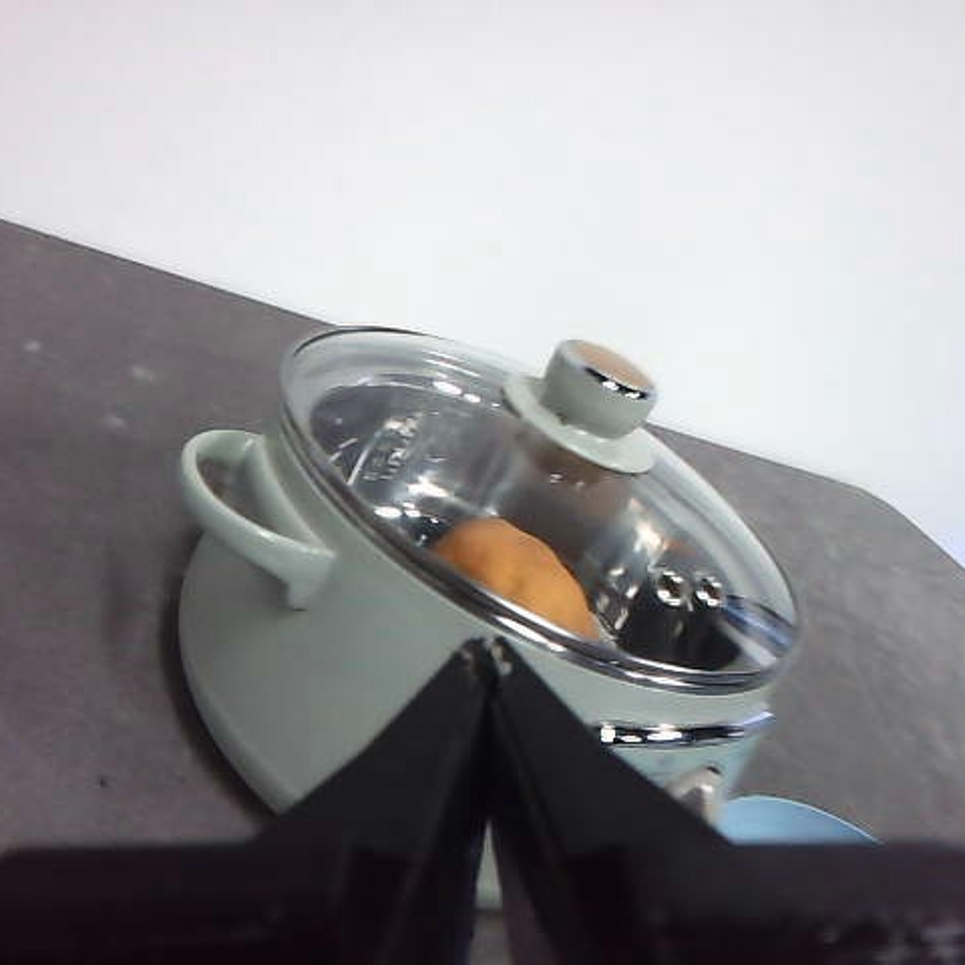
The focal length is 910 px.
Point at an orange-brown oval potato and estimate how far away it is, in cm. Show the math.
Position in the image: (491, 551)
Edge pixels: (452, 531), (586, 603)
Size in the image = sqrt((586 - 452)^2 + (603 - 531)^2) = 152 px
Physical size: about 6.7 cm
Distance from the camera = focal length * physical size / size in the image = 910 * 6.7 / 152 = 40.1 cm
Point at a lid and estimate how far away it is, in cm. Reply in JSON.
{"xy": [674, 577], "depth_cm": 44.7}
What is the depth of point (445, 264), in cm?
86.5
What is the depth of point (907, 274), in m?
0.99
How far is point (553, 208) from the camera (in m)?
0.86
